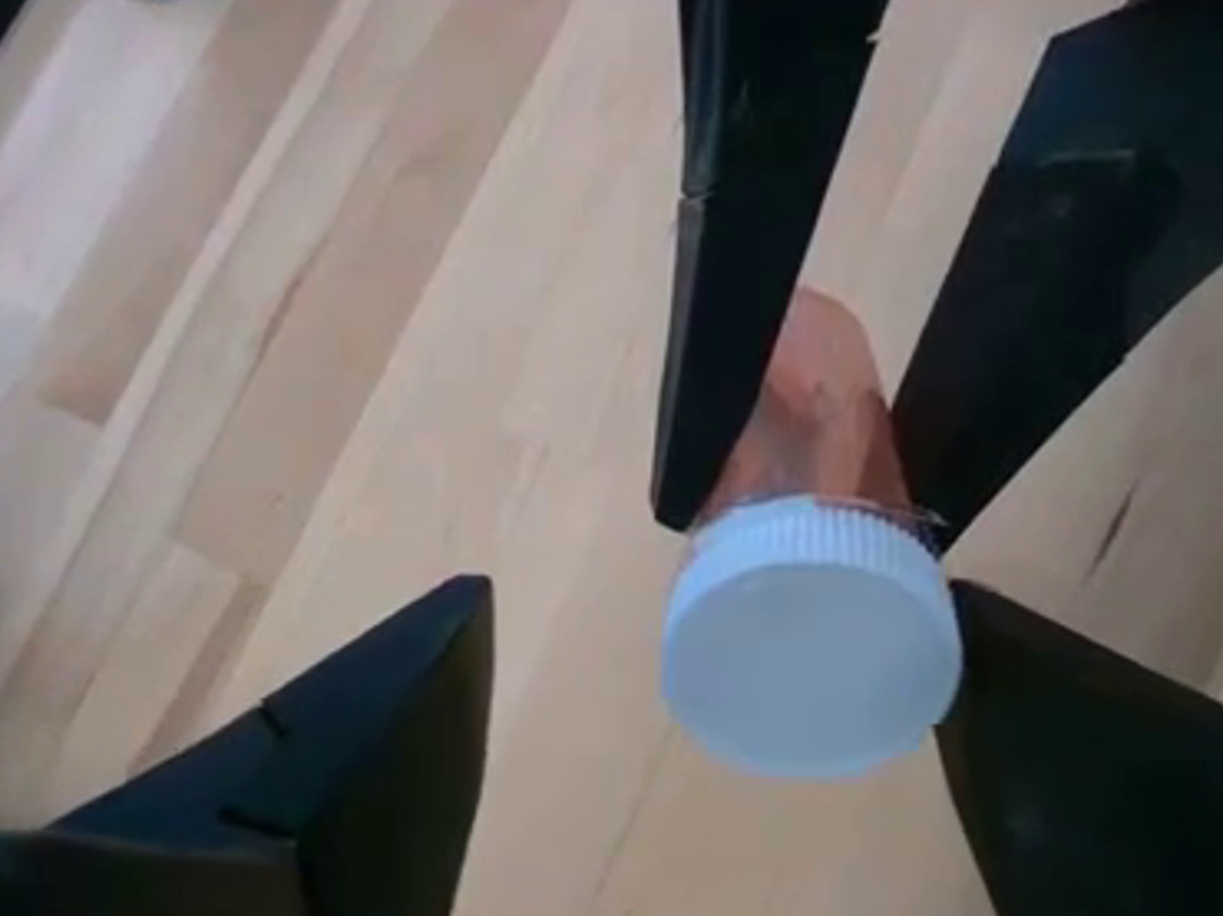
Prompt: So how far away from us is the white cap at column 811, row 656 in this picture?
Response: I'd say 9.4 cm.

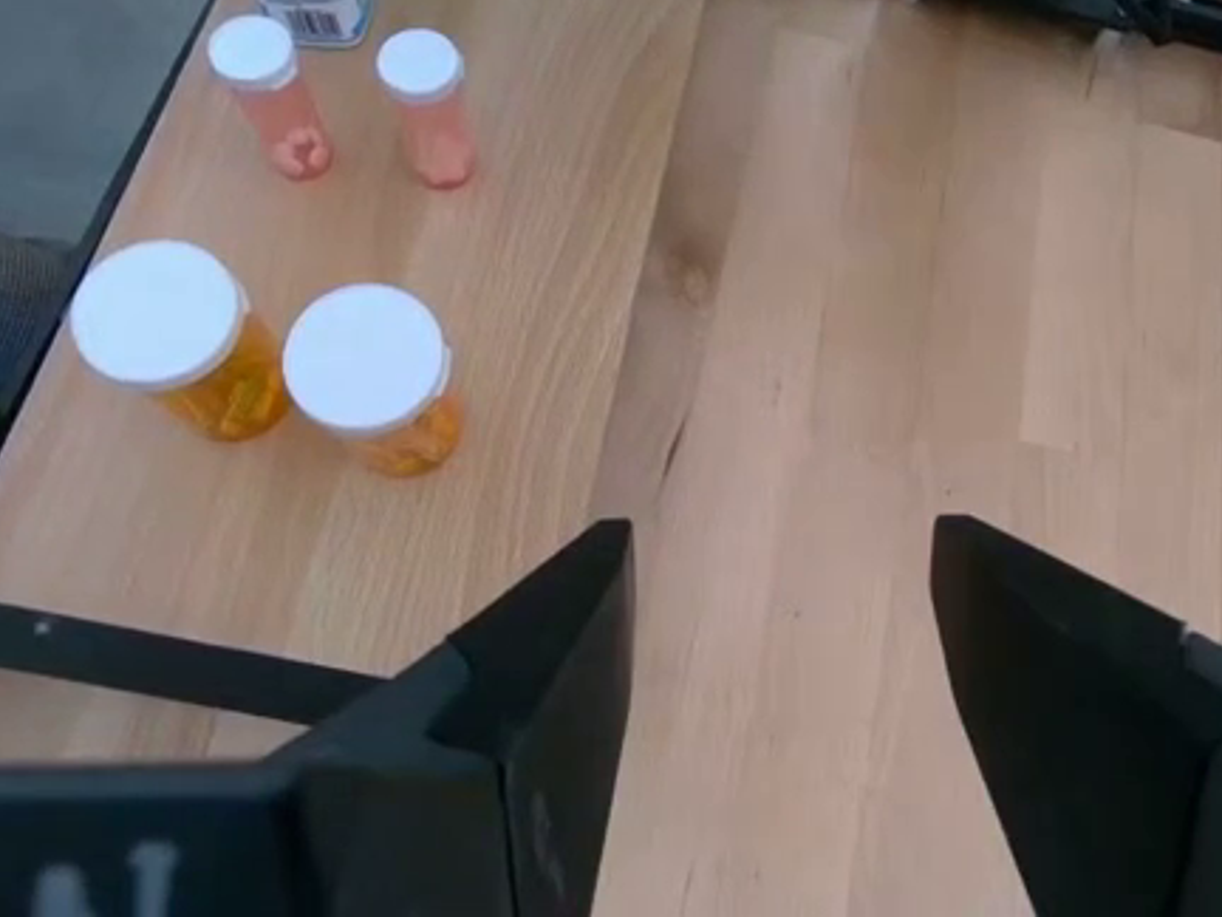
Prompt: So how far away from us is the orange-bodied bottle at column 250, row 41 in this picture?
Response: I'd say 29.9 cm.

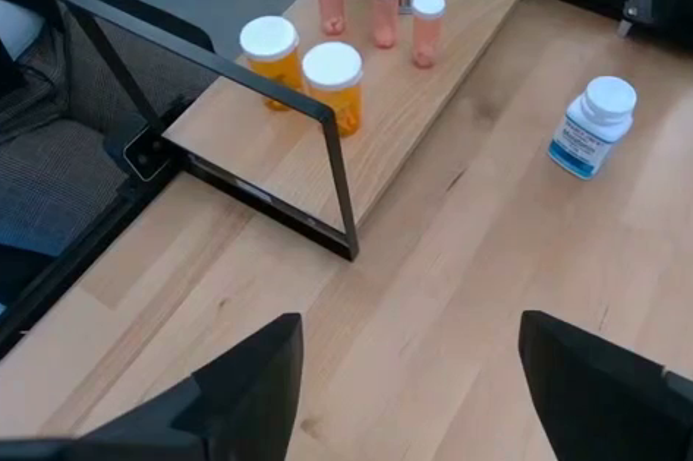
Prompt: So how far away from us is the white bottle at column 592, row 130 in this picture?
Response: I'd say 39.4 cm.

